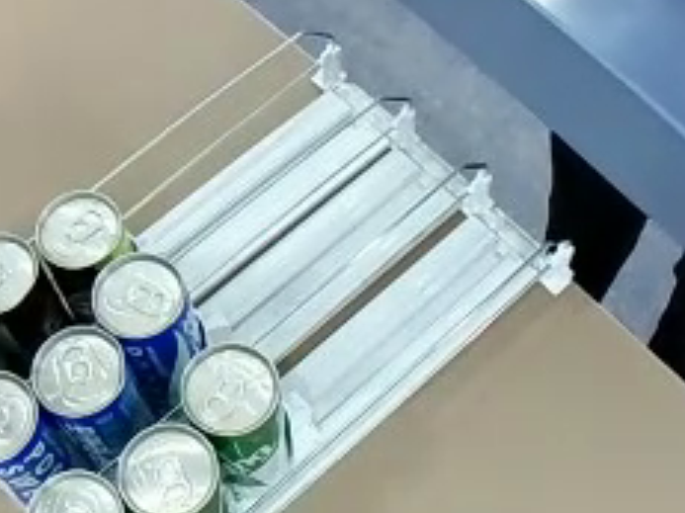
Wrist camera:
Looking at the picture, what's the actual width of the green can @ (232,384)? Answer in a sentence.
The real-world width of the green can @ (232,384) is close to 5.2 cm.
From where this photo was taken, how far away is the green can @ (232,384)? Answer in a sentence.
The green can @ (232,384) sits 55.0 cm from the camera.
